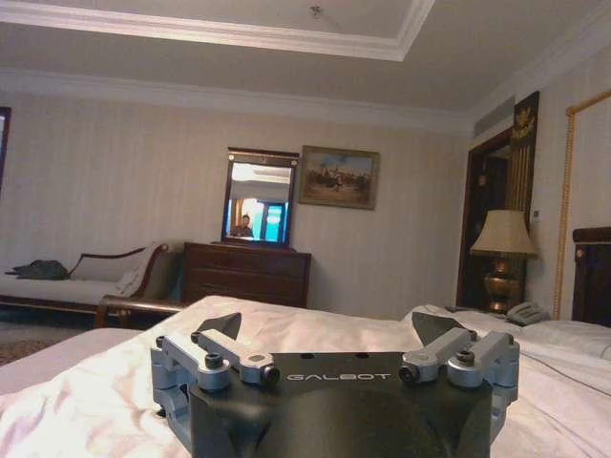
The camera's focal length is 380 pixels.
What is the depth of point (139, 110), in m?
3.90
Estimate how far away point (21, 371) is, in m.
1.22
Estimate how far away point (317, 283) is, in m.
3.86
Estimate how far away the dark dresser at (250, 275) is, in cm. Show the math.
True size ≈ 109.9 cm
Edge pixels: (184, 272), (307, 279)
Apparent size = √((307 − 184)² + (279 − 272)²) = 123 px
Depth = focal length × true size / apparent size = 380 × 109.9 / 123 = 339.5 cm
